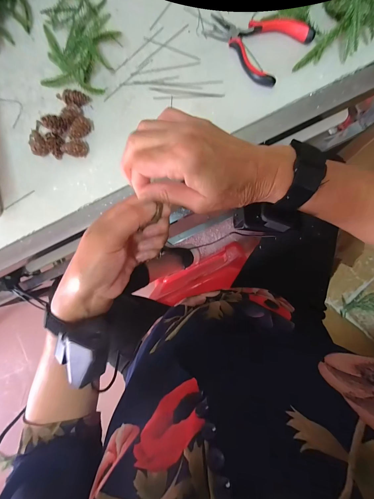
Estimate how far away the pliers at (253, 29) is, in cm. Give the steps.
Edge pixels: (203, 34), (315, 34)
Physical size across the view ≈ 15.1 cm
Size in pixels = 315 − 203 = 112 px
Focal length ≈ 240 px
Distance = focal length × physical size ÷ size in pixels = 240 × 15.1 ÷ 112 = 32.4 cm
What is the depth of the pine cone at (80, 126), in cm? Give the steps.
Edge pixels: (69, 128), (92, 128)
Physical size across the view ≈ 3.3 cm
Size in pixels = 92 − 69 = 23 px
Distance = focal length × physical size ÷ size in pixels = 240 × 3.3 ÷ 23 = 34.4 cm
